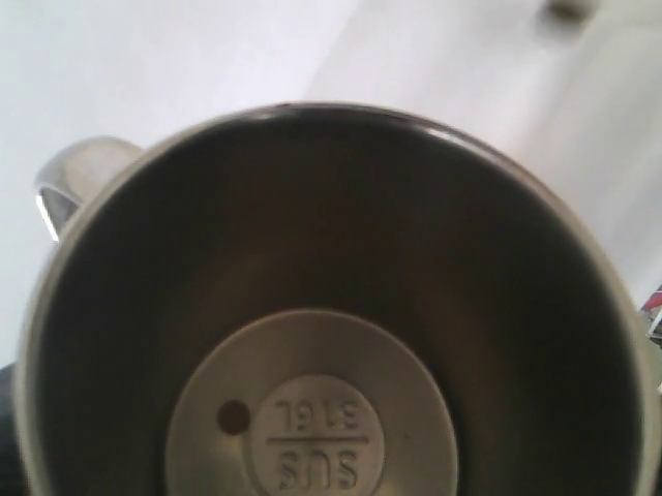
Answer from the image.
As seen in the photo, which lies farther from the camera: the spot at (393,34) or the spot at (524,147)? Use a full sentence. Between the spot at (393,34) and the spot at (524,147), the greater distance from the camera belongs to the spot at (524,147).
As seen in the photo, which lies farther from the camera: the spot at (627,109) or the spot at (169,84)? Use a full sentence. Comparing the spot at (627,109) with the spot at (169,84), the object at greater depth is the spot at (627,109).
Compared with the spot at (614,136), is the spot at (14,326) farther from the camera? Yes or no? No
